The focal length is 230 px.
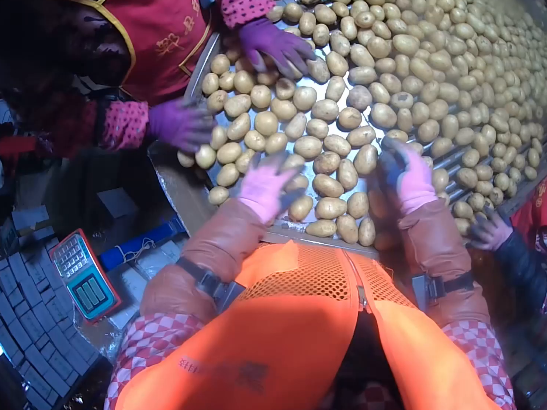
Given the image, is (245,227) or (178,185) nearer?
(245,227)

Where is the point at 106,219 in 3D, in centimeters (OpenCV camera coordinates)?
(-111.6, 9.7, 120.6)

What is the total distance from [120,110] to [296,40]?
397 mm

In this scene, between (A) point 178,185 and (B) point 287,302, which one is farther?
(A) point 178,185

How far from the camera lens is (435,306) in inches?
10.25

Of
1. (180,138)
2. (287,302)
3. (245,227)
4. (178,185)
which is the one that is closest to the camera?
(287,302)

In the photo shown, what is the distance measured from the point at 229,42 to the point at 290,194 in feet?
1.357

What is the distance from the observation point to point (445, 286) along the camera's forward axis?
260mm

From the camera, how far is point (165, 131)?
47.3 centimetres

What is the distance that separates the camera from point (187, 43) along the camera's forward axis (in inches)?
15.02

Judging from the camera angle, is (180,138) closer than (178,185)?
Yes

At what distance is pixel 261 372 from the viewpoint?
0.140 metres

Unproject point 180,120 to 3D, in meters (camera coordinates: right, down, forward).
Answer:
(-0.220, -0.192, 0.470)

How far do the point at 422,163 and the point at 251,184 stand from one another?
333 mm

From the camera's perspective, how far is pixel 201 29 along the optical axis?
1.288 ft

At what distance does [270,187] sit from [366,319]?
32.4cm

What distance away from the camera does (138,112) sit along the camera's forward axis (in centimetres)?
39.7

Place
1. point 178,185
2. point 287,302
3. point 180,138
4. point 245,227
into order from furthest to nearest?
point 178,185 → point 180,138 → point 245,227 → point 287,302

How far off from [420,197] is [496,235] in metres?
0.317

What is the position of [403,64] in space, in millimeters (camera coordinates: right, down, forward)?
(293, -333, 391)

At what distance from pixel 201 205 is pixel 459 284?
2.643 feet

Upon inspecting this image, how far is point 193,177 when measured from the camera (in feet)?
2.612

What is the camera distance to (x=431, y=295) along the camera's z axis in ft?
0.897
